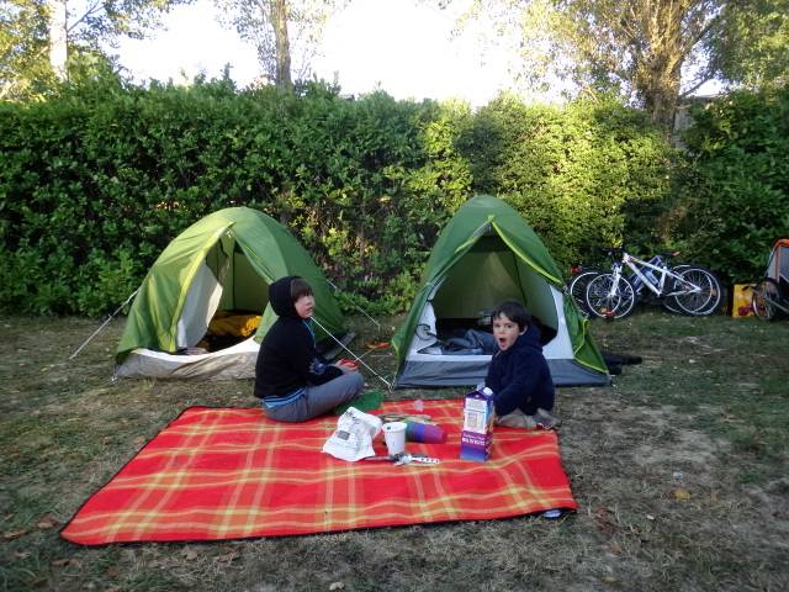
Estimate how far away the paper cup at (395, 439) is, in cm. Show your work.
Edge pixels: (394, 421), (394, 457)
Physical span ~ 21.5 cm
Span in the image = 457 - 421 = 36 px
Focal length ~ 580 px
Distance from the camera = focal length * physical span / span in the image = 580 * 21.5 / 36 = 346.4 cm
